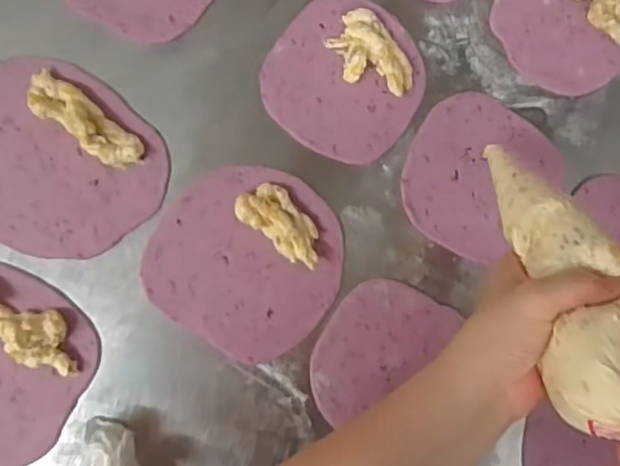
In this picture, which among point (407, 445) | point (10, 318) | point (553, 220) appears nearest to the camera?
point (407, 445)

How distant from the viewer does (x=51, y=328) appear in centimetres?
47.4

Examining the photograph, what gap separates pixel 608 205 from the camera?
516mm

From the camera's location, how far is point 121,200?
49.1 cm

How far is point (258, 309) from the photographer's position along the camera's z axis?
501 mm

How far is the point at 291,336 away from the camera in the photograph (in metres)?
0.501

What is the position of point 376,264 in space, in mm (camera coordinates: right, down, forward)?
(57, 26, 508)

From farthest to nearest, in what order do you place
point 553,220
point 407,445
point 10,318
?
point 10,318 → point 553,220 → point 407,445

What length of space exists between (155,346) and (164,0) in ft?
0.911

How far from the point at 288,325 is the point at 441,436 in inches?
7.46

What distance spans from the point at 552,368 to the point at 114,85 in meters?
0.384

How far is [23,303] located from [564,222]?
40.0 centimetres

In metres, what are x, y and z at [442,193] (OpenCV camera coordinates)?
(0.115, -0.035, 0.511)

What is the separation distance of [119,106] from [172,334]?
18.6cm

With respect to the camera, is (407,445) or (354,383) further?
(354,383)

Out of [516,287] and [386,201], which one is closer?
[516,287]

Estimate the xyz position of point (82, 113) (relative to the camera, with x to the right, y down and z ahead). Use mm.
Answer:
(-173, -92, 473)

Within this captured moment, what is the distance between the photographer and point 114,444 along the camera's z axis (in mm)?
455

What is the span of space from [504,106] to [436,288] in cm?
17.2

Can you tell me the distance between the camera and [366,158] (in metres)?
0.505

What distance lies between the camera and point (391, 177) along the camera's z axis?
510mm

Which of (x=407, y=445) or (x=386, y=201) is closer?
(x=407, y=445)

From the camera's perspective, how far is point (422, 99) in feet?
1.673
